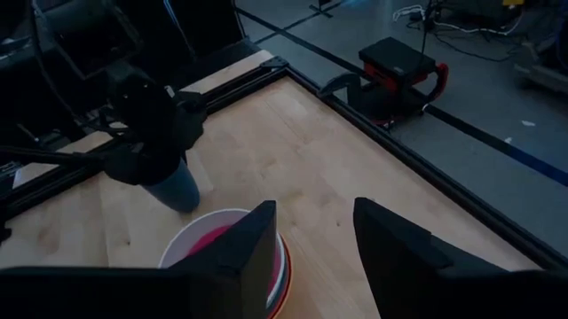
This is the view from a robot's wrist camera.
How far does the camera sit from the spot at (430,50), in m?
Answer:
2.173 m
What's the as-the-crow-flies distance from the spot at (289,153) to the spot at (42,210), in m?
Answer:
0.540 m
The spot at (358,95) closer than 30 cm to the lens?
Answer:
no
